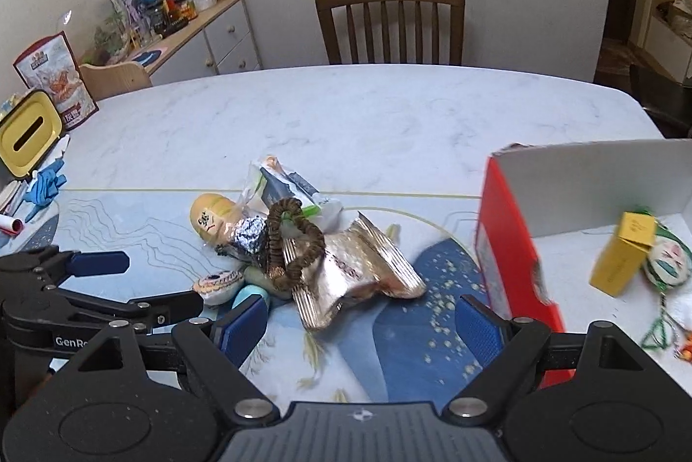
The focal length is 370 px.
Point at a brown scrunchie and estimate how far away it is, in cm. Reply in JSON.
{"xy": [285, 276], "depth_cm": 28.7}
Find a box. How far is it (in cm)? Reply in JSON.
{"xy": [629, 245], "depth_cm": 22.6}
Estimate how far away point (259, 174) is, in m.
0.354
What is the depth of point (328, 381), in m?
0.262
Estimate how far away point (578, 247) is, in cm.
30.9
